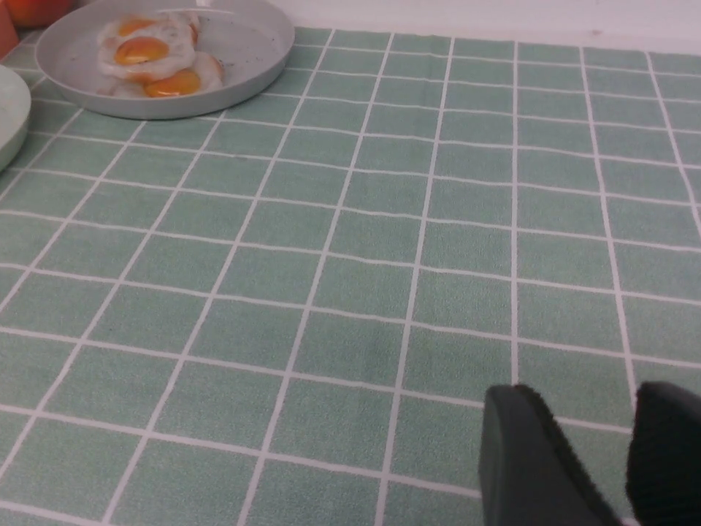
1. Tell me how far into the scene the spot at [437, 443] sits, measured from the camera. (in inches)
Looks like 10.3 in.
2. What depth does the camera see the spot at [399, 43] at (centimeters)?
Approximately 53.2 cm.
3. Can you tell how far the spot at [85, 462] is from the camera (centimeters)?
The depth is 25.1 cm.
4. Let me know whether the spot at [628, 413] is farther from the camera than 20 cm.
yes
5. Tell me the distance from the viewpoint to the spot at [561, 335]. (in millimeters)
It's about 306 mm away.
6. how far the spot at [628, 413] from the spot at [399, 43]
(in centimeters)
I'd say 35.6 cm.
